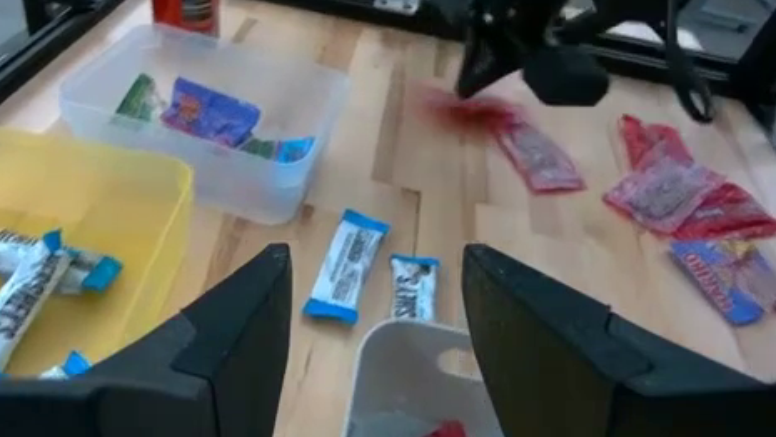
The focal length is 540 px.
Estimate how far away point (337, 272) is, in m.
0.350
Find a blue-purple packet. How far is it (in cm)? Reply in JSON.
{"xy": [723, 264], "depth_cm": 39.9}
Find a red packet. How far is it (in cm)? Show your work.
Position in the image: (661, 192)
Opposite edges: (644, 170), (689, 214)
Size in pixels = √((689 - 644)² + (214 - 170)²) = 63 px
True size ≈ 5.4 cm
Depth = focal length × true size / size in pixels = 540 × 5.4 / 63 = 46.3 cm
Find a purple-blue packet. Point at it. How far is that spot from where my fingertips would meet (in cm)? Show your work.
Where the fingertips would meet: pixel (380, 266), depth ≈ 11.0 cm
Purple-blue packet: pixel (204, 114), depth ≈ 43.3 cm
Forward = object depth - fingertip depth = 43.3 - 11.0 = 32.3 cm
Right of the fingertips ≈ -11.1 cm
Down from the fingertips ≈ -6.5 cm
Distance = √(forward² + right² + down²) = √(32.3² + (-11.1)² + (-6.5)²) = 34.8 cm
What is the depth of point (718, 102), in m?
0.614
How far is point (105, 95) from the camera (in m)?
0.423
